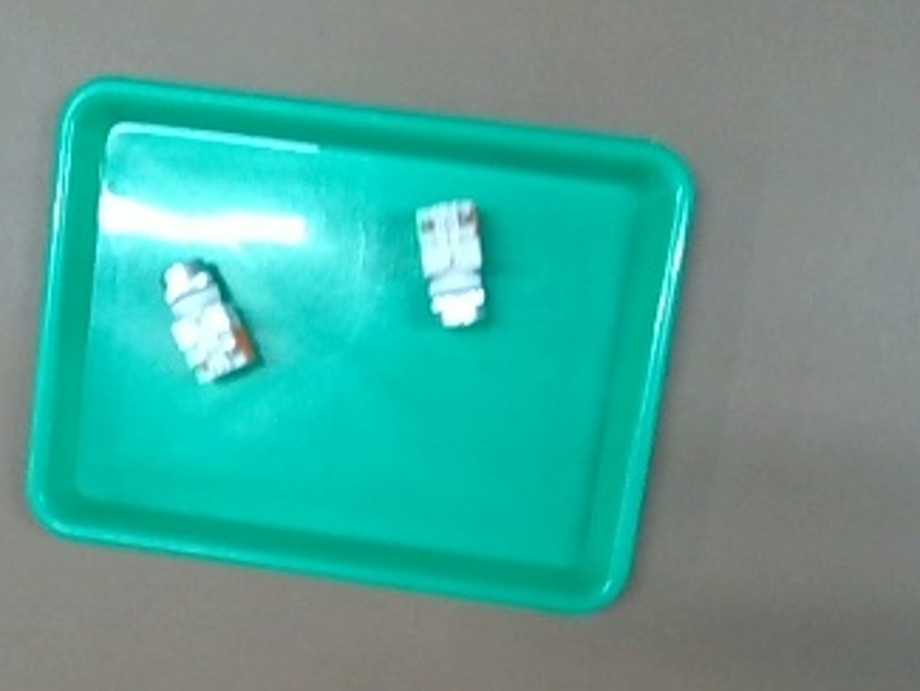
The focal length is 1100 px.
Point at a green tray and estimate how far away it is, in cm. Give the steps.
Location: (403, 451)
Edges: (45, 303), (660, 383)
Apparent size = √((660 − 45)² + (383 − 303)²) = 620 px
Real size ≈ 33.4 cm
Distance from the camera = focal length × real size / apparent size = 1100 × 33.4 / 620 = 59.3 cm
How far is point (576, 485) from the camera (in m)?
0.613
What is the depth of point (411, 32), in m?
0.585
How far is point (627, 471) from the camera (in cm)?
58.7
